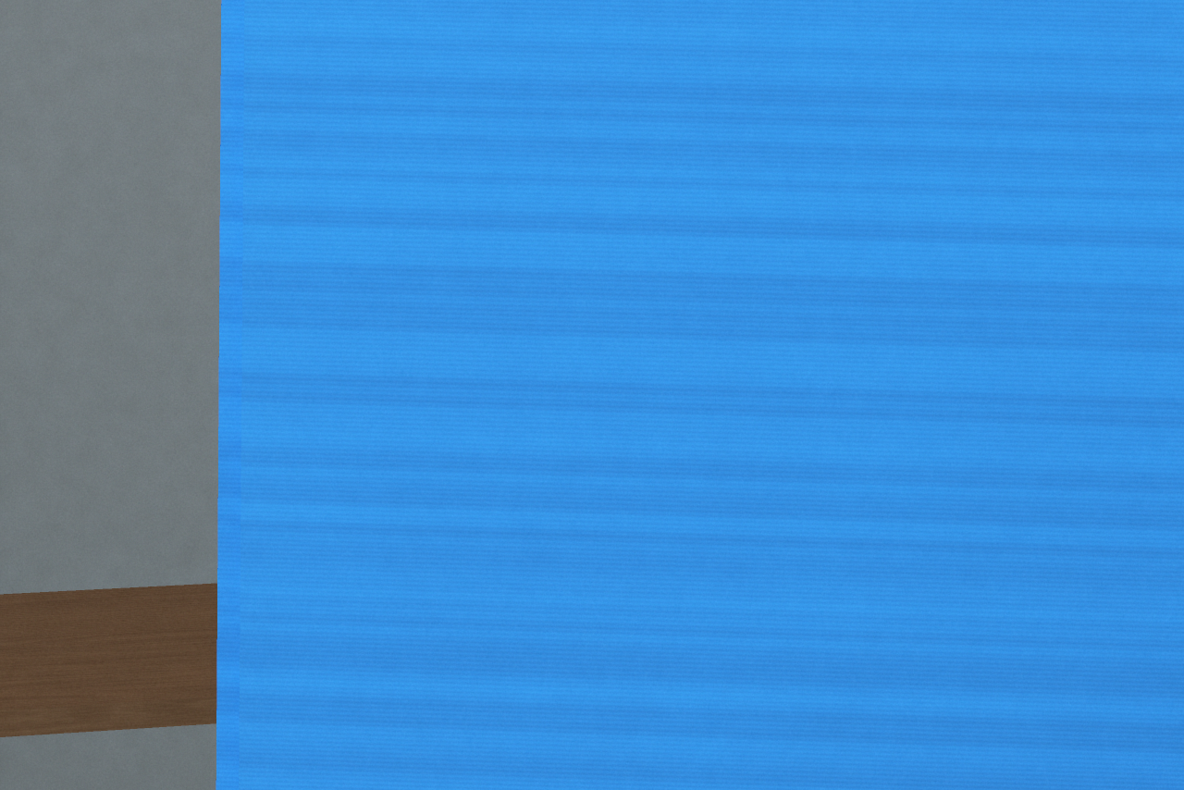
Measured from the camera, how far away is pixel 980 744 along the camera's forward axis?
1.848 feet

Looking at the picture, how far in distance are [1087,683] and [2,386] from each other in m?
3.879

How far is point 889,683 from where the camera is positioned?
0.563 metres

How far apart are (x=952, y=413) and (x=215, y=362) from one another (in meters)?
3.750

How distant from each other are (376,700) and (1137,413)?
0.103 m

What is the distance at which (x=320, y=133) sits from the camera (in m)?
0.558

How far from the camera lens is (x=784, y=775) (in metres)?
0.566

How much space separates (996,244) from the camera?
0.554 metres

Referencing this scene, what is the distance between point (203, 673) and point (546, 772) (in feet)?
5.427

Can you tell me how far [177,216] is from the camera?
14.053ft

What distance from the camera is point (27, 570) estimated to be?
173.26 inches

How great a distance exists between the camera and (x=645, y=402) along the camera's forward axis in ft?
1.838

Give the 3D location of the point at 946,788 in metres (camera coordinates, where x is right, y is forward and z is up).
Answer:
(0.045, 0.564, -0.050)

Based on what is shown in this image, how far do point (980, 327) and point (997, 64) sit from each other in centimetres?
3.3

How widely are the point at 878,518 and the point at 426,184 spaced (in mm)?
71

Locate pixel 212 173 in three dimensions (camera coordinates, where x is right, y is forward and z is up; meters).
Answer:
(-0.364, 4.262, 0.212)

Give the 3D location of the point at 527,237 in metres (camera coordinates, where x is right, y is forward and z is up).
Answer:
(-0.008, 0.558, 0.020)

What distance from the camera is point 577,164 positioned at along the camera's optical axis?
55.6 cm
